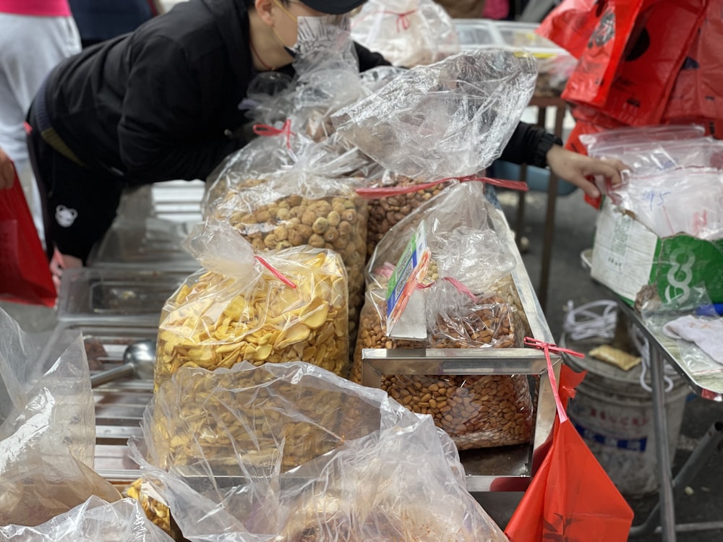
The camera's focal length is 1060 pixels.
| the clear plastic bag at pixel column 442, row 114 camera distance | 1.7 m. |
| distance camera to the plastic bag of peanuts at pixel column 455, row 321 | 1.5 m. |
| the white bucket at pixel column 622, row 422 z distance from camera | 2.4 m. |
